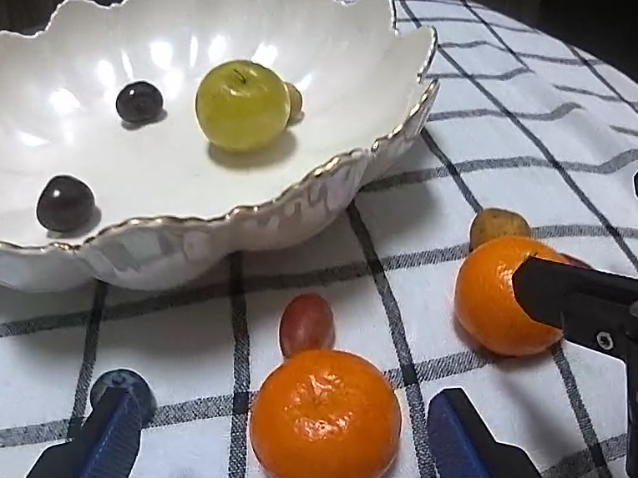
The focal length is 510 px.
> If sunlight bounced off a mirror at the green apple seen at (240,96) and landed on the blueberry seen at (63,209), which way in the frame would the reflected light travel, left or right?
left
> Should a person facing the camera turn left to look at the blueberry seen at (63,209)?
no
